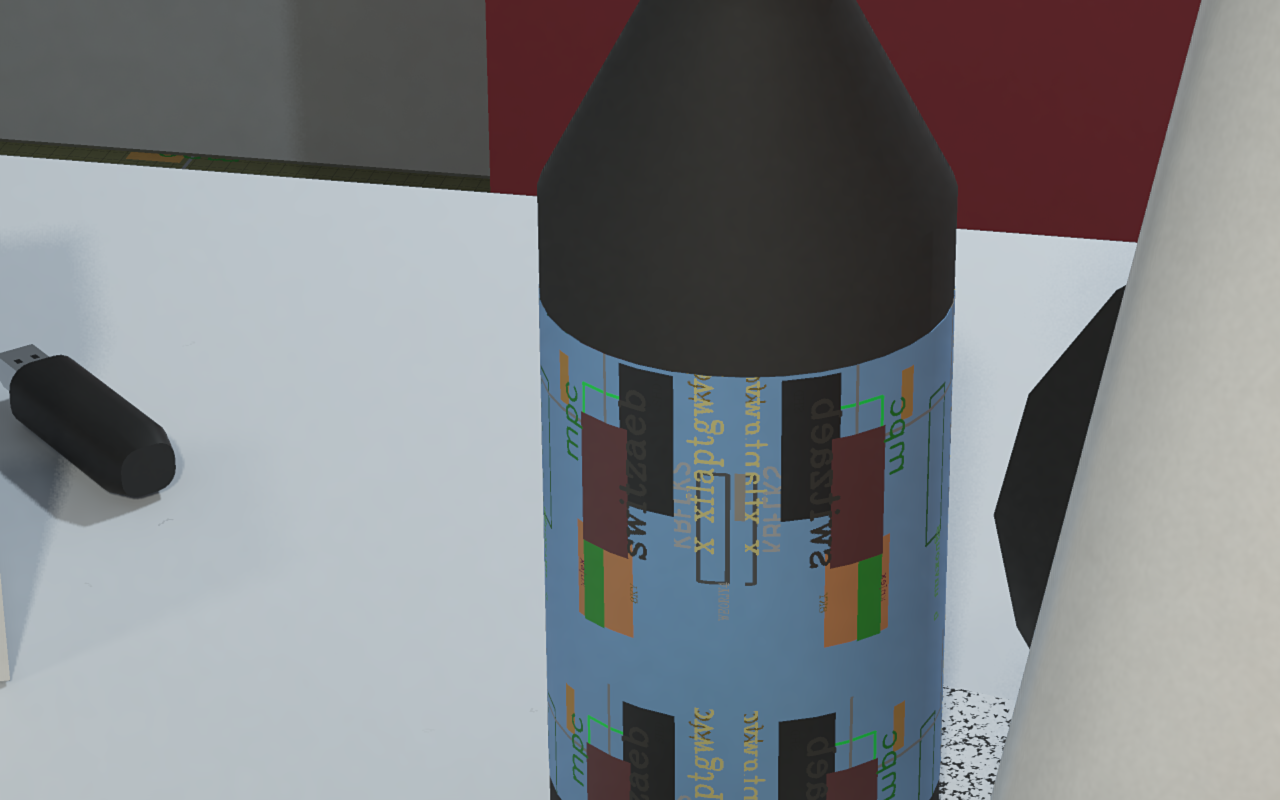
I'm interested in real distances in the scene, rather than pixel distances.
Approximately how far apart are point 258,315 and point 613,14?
59.53 inches

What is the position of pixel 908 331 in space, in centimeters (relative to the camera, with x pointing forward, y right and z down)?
(54.5, 3.8, -1.0)

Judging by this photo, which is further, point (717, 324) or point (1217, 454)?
point (717, 324)

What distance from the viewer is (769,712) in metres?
0.562

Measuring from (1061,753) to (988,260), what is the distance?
18.84 inches

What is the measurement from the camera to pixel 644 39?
0.540 meters

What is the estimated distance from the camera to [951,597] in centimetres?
67.7

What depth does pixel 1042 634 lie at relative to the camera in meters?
0.340

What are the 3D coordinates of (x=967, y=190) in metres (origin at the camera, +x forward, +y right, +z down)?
(2.282, 0.192, -0.123)

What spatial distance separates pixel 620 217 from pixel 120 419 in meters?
0.201

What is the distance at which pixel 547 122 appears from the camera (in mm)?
2319

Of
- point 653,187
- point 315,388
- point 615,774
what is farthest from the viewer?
point 315,388

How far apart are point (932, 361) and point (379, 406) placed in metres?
0.213

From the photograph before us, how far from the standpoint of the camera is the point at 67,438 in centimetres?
71.7

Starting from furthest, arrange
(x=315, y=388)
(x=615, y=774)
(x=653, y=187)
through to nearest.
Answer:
(x=315, y=388) → (x=615, y=774) → (x=653, y=187)

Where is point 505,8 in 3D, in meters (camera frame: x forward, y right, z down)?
(2.292, -0.079, -0.231)

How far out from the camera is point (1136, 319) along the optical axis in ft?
1.081

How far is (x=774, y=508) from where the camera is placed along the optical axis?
21.54 inches

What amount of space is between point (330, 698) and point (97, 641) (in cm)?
4.6

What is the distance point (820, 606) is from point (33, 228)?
0.315 meters

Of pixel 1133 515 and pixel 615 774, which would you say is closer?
pixel 1133 515

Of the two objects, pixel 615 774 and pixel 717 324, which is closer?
pixel 717 324

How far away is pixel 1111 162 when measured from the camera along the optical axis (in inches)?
88.78
